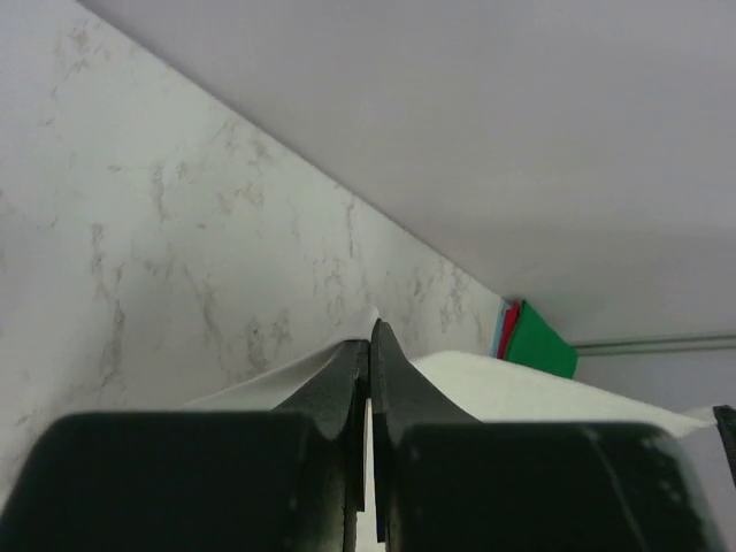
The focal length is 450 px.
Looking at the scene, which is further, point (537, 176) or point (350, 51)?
point (537, 176)

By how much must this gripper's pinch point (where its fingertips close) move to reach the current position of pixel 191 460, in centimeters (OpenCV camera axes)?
(-1.1, -0.6, -11.8)

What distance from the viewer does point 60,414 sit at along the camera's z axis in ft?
1.39

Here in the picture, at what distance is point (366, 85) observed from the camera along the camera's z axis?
526mm

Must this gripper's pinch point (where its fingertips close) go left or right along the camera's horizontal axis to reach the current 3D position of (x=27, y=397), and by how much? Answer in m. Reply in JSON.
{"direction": "left", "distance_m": 0.319}

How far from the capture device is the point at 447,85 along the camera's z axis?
0.50 m

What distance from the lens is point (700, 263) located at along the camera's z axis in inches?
26.63

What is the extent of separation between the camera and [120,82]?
0.52 meters

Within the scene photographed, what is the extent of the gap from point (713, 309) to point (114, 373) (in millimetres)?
925

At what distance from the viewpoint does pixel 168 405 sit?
488 millimetres

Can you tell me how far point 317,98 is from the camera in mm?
560

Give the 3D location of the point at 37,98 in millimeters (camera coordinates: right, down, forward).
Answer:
(-348, -185, 460)

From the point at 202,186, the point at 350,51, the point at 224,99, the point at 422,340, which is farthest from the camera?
the point at 422,340

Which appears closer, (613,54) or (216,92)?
(613,54)

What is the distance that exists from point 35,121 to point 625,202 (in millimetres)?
700

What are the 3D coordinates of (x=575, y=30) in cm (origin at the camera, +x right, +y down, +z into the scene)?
(18.6, -22.8, 41.1)

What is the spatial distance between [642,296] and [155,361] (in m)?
0.78

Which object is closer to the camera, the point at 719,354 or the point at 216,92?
the point at 216,92

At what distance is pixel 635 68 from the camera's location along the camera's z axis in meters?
0.43

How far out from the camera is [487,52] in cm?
45.2

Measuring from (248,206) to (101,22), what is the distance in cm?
26.3

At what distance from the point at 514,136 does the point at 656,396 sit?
667 mm

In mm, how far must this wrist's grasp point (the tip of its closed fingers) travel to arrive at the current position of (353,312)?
530

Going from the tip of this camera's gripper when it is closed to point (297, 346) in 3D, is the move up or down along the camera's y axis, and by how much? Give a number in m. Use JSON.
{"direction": "down", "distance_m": 0.074}

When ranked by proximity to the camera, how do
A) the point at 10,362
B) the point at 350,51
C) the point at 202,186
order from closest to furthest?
the point at 10,362 → the point at 350,51 → the point at 202,186

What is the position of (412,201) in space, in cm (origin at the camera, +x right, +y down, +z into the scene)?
(5.9, -11.9, 70.8)

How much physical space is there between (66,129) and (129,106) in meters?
0.08
